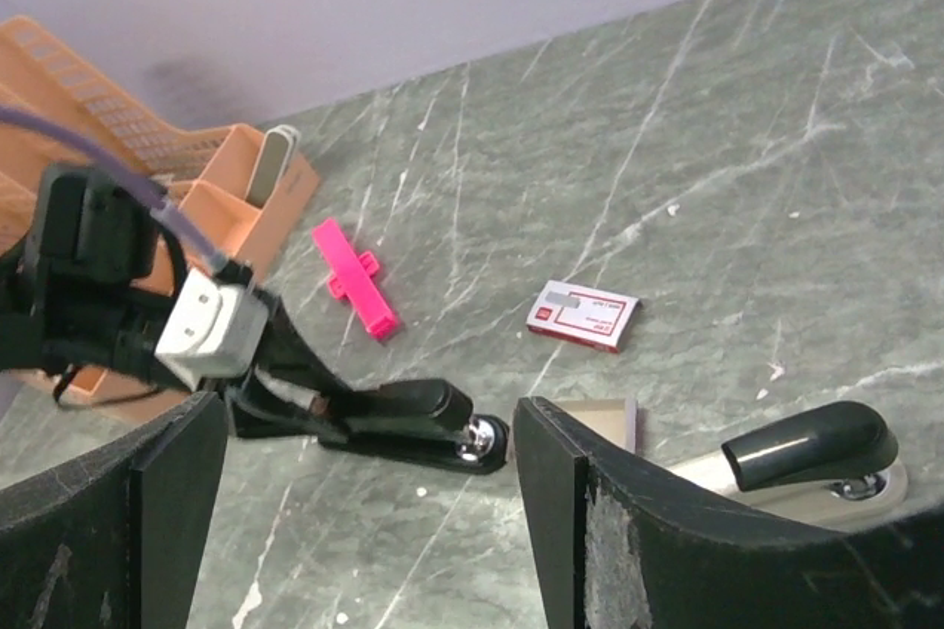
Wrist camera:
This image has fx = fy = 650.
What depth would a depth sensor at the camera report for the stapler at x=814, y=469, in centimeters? 27.8
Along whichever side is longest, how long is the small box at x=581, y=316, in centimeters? 6.6
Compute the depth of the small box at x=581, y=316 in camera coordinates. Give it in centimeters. 43.3
